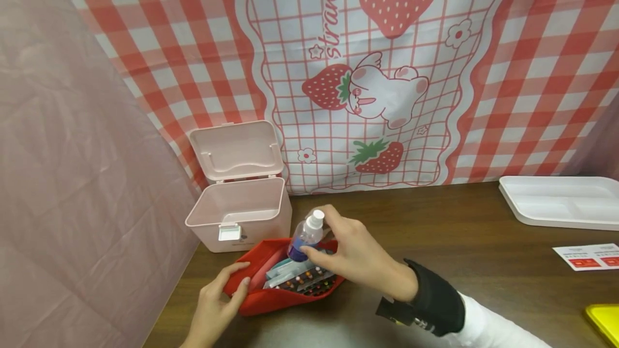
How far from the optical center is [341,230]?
278 millimetres

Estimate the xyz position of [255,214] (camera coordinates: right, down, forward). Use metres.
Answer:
(-0.141, 0.131, 0.677)

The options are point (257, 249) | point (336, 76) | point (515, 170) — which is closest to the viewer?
point (257, 249)

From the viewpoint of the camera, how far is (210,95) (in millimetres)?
539

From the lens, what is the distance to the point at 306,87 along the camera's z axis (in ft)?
1.614

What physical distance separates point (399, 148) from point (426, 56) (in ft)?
0.756

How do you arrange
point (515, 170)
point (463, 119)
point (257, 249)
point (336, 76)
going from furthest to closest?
point (515, 170)
point (463, 119)
point (336, 76)
point (257, 249)

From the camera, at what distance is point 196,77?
1.682 ft

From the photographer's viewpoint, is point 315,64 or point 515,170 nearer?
point 315,64

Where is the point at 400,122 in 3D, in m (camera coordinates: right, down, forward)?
(0.209, -0.122, 0.509)

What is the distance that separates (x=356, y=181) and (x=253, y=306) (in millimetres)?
426

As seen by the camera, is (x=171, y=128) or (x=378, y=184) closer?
(x=171, y=128)

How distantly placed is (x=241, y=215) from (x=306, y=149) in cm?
29.3

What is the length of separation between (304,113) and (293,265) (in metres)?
0.359

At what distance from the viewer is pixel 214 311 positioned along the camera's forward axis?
34.6 centimetres

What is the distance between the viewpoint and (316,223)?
290mm

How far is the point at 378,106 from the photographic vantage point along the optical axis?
494mm

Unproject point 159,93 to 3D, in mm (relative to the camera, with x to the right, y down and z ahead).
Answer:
(-306, -188, 498)

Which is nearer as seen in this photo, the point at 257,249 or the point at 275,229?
the point at 257,249

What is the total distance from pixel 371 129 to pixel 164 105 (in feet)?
1.505

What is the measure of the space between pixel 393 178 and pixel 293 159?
0.953 ft

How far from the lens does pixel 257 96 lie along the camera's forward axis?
530mm

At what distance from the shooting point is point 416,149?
0.595 metres
